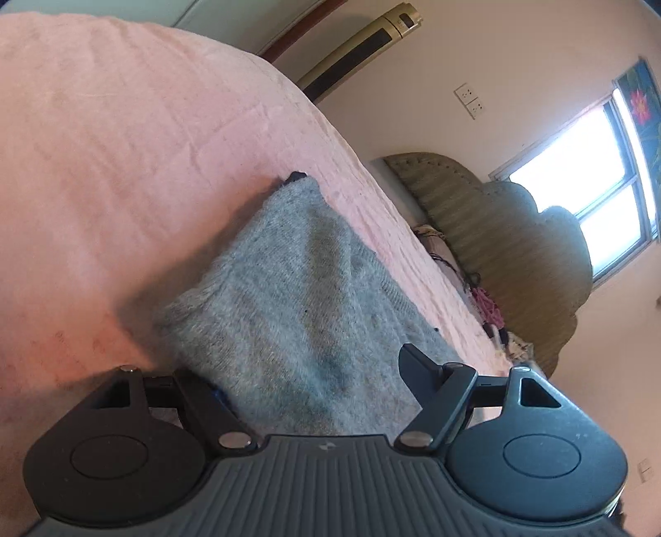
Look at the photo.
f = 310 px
Which is farther from the spot the photo was taken from, the pink bedsheet at pixel (103, 165) or the point at (480, 281)? Reply in plain English.
Answer: The point at (480, 281) sits farther back.
Compared with the point at (467, 351), is the point at (486, 258) closer to the camera?
Answer: no
Determine whether the point at (98, 372) or the point at (518, 222) is closer to the camera. Reply in plain English.
Answer: The closer one is the point at (98, 372).
please estimate depth for the point at (198, 144)
[millimetres] Roughly is fine. Reply in plain English.
Answer: About 214 mm from the camera.
Could you tell me how far apart the pink bedsheet at pixel (103, 165) and the point at (480, 281) really are in millimetres? Roughly is fine. Reply in plain English.
Answer: ~1779 mm
how far is it the point at (518, 222) to the point at (467, 351)
[millimetres] Roughly is fine. Reply in plain English.
Answer: Around 1202 mm.
Where along the depth axis is the point at (205, 169), counting from the camera in millimetres? Roughly is fine. Reply in plain English.
Answer: Estimated at 207 mm.
